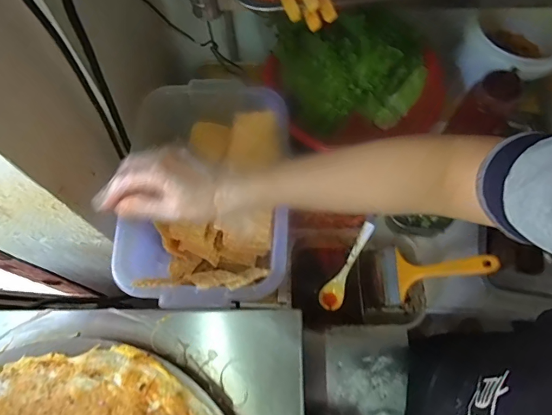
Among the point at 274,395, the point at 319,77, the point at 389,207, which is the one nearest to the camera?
the point at 389,207

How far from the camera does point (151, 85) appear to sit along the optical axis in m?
0.815

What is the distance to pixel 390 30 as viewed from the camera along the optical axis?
644mm

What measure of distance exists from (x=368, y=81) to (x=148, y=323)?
0.495 meters

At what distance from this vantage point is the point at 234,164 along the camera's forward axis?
604 millimetres

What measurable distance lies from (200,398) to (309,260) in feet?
1.086

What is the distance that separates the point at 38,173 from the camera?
1.330 ft

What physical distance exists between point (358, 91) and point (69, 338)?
572 millimetres

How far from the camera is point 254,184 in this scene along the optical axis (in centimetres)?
37.9

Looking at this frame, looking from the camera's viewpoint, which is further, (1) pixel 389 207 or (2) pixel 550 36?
(2) pixel 550 36

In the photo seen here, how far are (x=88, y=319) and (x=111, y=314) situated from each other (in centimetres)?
2.5

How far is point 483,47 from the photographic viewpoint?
651 millimetres

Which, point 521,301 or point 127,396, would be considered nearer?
point 127,396

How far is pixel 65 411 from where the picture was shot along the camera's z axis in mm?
383

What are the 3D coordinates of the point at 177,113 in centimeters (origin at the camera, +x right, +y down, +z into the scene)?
(-15.1, -14.4, 61.1)

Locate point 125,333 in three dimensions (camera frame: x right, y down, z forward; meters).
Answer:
(-0.163, 0.136, 0.433)

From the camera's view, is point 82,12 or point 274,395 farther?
point 82,12

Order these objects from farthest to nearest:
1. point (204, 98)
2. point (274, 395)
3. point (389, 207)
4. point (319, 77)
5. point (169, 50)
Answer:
point (169, 50) > point (319, 77) > point (204, 98) > point (274, 395) > point (389, 207)

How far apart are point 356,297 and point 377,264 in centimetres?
6.7

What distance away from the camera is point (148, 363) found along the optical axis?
39.7 cm

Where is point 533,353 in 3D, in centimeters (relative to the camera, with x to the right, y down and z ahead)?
(16.6, 9.4, 25.7)

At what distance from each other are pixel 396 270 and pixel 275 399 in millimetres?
295

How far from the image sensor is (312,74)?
2.204 ft
